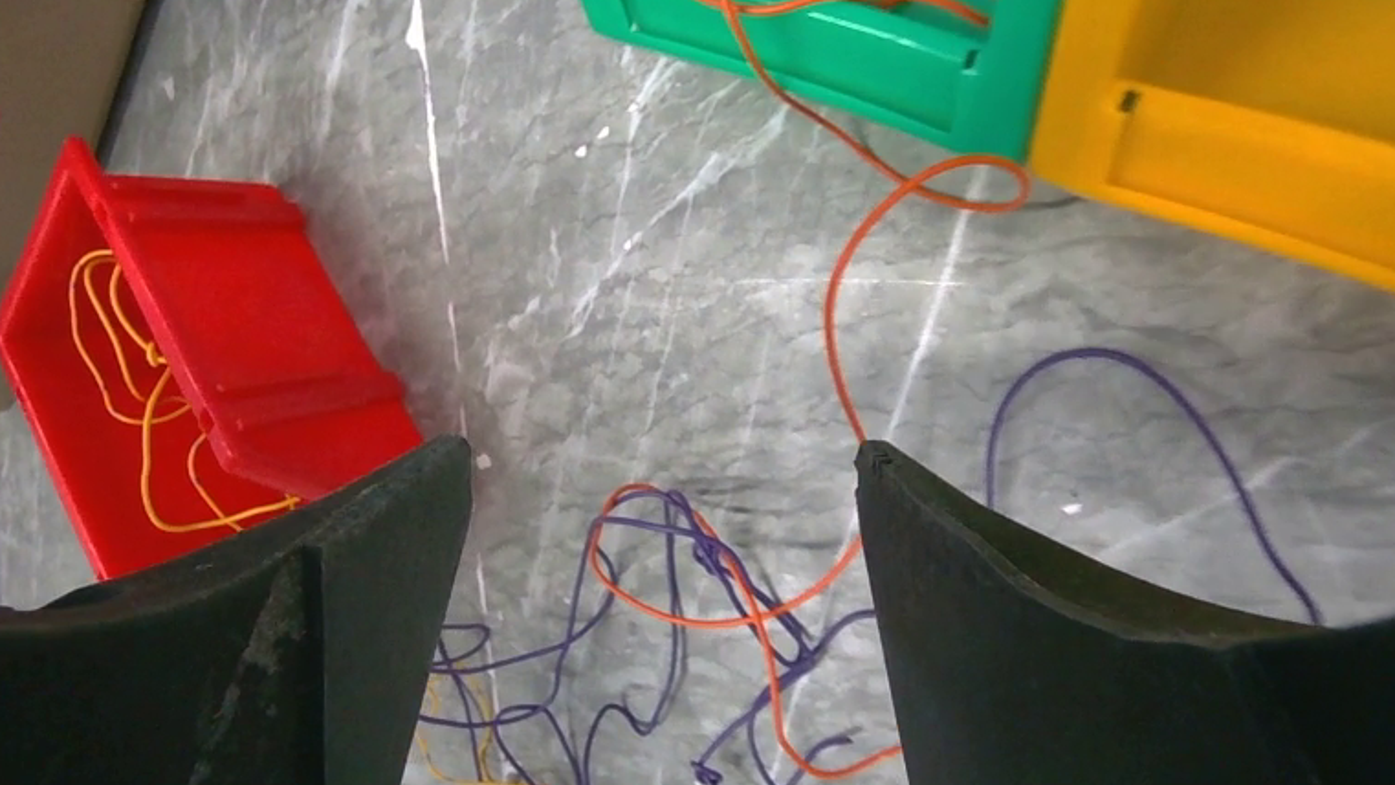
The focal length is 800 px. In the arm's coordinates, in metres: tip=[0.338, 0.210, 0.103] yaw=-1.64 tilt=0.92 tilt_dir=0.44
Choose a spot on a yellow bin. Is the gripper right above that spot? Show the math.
Yellow bin: at (1251, 83)
Where the gripper would land: (844, 392)
Error right in the picture ≈ 0.090 m
Error up in the picture ≈ 0.073 m
Picture right, in the arm's axes = (cos(yaw), sin(yaw)) = (cos(-1.64), sin(-1.64)) = (-0.069, -0.998)
Picture up, in the arm's axes = (-sin(yaw), cos(yaw)) = (0.998, -0.069)
Move = error right × picture right + error up × picture up = 0.090 × (-0.069, -0.998) + 0.073 × (0.998, -0.069) = (0.067, -0.095) m
New position = tip + move = (0.338, 0.210) + (0.067, -0.095) = (0.405, 0.115) m
Distance to move = √(0.067² + (-0.095)²) = 0.116 m
Lined up (within 0.02 m)? 0.116 ≥ 0.02, so no
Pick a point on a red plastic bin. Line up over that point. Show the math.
Red plastic bin: at (285, 384)
Where the gripper would land: (844, 392)
Error right in the picture ≈ -0.183 m
Error up in the picture ≈ -0.005 m
Picture right, in the arm's axes = (cos(yaw), sin(yaw)) = (cos(-1.64), sin(-1.64)) = (-0.069, -0.998)
Picture up, in the arm's axes = (-sin(yaw), cos(yaw)) = (0.998, -0.069)
Move = error right × picture right + error up × picture up = -0.183 × (-0.069, -0.998) + (-0.005) × (0.998, -0.069) = (0.008, 0.183) m
New position = tip + move = (0.338, 0.210) + (0.008, 0.183) = (0.346, 0.393) m
Distance to move = √(0.008² + 0.183²) = 0.183 m
Lined up to begin with (within 0.02 m)? 0.183 ≥ 0.02, so no
